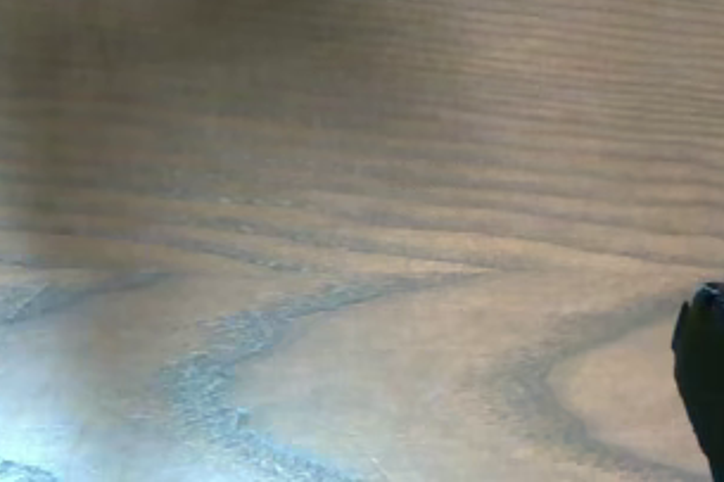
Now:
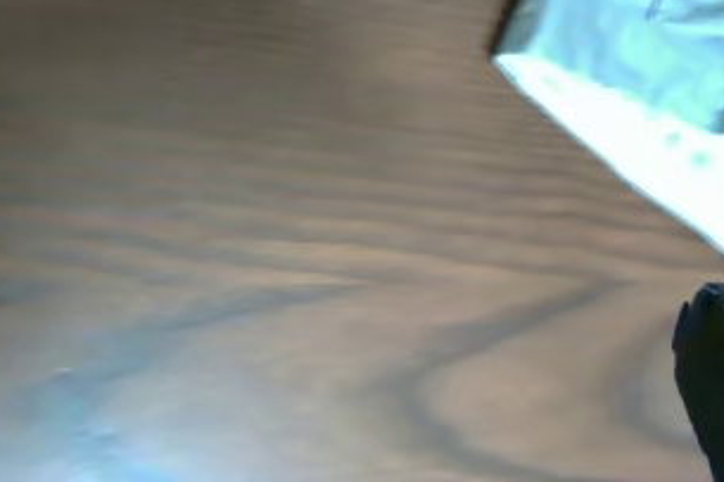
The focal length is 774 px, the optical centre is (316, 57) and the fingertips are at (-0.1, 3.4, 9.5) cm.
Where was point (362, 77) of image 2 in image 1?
[474, 66]
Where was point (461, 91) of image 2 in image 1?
[579, 79]
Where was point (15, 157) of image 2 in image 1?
[147, 149]
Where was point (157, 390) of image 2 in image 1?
[290, 374]
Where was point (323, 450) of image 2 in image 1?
[451, 438]
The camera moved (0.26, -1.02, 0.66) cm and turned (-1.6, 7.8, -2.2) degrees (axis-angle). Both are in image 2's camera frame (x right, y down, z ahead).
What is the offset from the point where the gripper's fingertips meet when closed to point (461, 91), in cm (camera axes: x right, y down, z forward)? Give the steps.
Same point in image 1: (579, 79)
Lens distortion: small
Corrected for the turn = (579, 79) rotated by (1.6, -7.8, 2.2) degrees = (465, 65)
Shift in y = 65 − 91 = -26 px
Pixels from centre = 65 − 57 = 8 px
Depth = (focal length × move down − pixels from centre × move ahead) / shift = (774 × (-1.02) − 8 × 0.66) / (-26) = (-789.48 − 5.28) / (-26) = -794.76 / (-26) = 30.6 cm
Right of the camera = (x − centre x) × depth / focal length = (461 − 316) × 30.6 / 774 = 5.7 cm
Down from the camera = (y − centre y) × depth / focal length = (91 − 57) × 30.6 / 774 = 1.3 cm
From the fingertips = (right, down, depth) − fingertips = (5.7, 1.3, 30.6) − (-0.1, 3.4, 9.5) = (5.8, -2.1, 21.1) cm
Between the fingers? no
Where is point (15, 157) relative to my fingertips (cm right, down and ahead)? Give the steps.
Same point in image 1: (147, 149)
Lens distortion: small
Corrected for the turn = (147, 149) rotated by (1.6, -7.8, 2.2) degrees = (30, 122)
Shift in y = 122 − 157 = -35 px
Pixels from centre = 122 − 57 = 65 px
Depth = (focal length × move down − pixels from centre × move ahead) / shift = (774 × (-1.02) − 65 × 0.66) / (-35) = (-789.48 − 42.9) / (-35) = -832.38 / (-35) = 23.8 cm
Right of the camera = (x − centre x) × depth / focal length = (15 − 316) × 23.8 / 774 = -9.3 cm
Down from the camera = (y − centre y) × depth / focal length = (157 − 57) × 23.8 / 774 = 3.1 cm
From the fingertips = (right, down, depth) − fingertips = (-9.3, 3.1, 23.8) − (-0.1, 3.4, 9.5) = (-9.2, -0.3, 14.3) cm
Between the fingers? no
